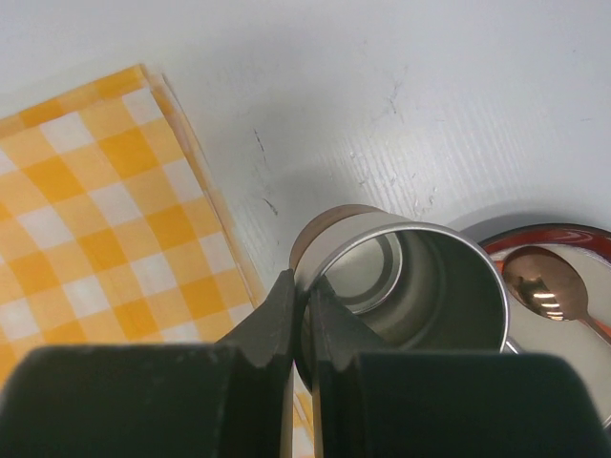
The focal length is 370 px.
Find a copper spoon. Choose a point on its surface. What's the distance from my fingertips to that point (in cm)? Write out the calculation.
Where the fingertips would meet: at (303, 278), depth ≈ 14.9 cm
Copper spoon: at (541, 281), depth ≈ 24.4 cm
Forward = object depth - fingertip depth = 24.4 - 14.9 = 9.5 cm
Right of the fingertips ≈ 15.7 cm
Down from the fingertips ≈ 1.3 cm
Total distance = √(forward² + right² + down²) = √(9.5² + 15.7² + 1.3²) = 18.4 cm
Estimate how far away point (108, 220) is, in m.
0.24
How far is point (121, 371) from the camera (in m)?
0.03
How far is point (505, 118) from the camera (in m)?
0.24
